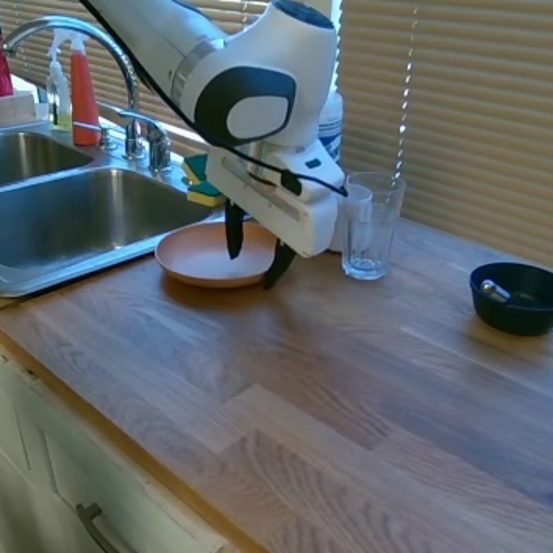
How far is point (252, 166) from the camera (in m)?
0.692
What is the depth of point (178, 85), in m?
0.585
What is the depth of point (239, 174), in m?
0.758
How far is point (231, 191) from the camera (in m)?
0.779
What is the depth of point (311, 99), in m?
0.631
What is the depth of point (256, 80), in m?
0.568
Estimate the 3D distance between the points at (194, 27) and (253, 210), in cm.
22.7
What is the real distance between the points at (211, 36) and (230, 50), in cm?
3.5
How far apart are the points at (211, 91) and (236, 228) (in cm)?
27.9
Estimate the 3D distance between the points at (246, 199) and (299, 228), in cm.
9.2
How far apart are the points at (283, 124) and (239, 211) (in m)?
0.205
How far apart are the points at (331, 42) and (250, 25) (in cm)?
8.2
